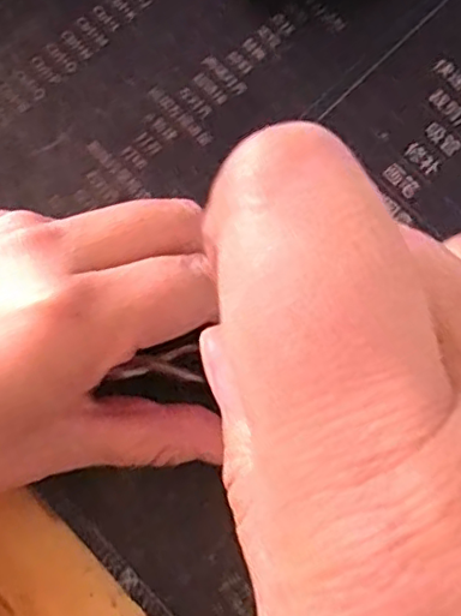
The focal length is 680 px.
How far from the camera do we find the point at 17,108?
238mm

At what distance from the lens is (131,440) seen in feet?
0.645

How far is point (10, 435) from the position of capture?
170 millimetres

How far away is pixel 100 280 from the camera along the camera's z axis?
0.163 metres

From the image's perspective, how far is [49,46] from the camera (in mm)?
242

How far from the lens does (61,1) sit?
245 mm

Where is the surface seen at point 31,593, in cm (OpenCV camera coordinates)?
(-6.5, 9.1, 22.1)

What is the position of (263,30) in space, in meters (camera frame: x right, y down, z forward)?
(0.011, -0.105, 0.254)

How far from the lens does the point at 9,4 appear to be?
0.244 m

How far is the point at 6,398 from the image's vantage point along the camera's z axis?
158 millimetres

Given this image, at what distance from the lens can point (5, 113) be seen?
23.7cm
